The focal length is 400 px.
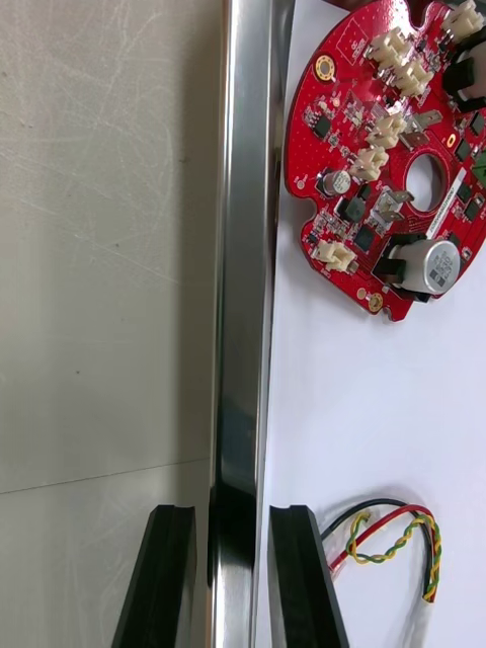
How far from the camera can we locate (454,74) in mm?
116

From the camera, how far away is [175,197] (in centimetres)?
11.3

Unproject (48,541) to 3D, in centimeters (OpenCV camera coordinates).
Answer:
(-5.3, 6.2, 11.3)

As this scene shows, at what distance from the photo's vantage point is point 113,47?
0.340ft

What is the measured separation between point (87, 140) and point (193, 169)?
29 mm

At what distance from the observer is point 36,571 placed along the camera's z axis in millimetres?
113

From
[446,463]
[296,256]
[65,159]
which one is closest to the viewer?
[65,159]

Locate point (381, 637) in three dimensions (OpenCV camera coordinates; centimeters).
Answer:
(5.8, 12.4, 15.6)

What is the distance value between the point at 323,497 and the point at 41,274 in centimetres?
11.5

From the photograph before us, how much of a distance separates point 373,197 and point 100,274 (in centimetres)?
8.1

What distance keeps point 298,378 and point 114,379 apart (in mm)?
57

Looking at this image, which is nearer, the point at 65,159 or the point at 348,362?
the point at 65,159

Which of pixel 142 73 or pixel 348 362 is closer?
pixel 142 73

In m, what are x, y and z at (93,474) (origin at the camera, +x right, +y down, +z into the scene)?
(-0.041, 0.044, 0.115)

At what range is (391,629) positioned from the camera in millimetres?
157

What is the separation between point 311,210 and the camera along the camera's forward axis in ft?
0.401

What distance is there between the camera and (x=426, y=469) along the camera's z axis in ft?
0.493

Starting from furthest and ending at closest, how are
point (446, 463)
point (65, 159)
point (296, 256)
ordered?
point (446, 463)
point (296, 256)
point (65, 159)

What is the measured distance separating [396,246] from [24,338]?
11.0cm

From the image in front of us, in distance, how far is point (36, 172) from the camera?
0.333ft

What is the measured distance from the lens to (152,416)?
0.389 ft

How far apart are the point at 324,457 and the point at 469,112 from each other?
12.1 cm
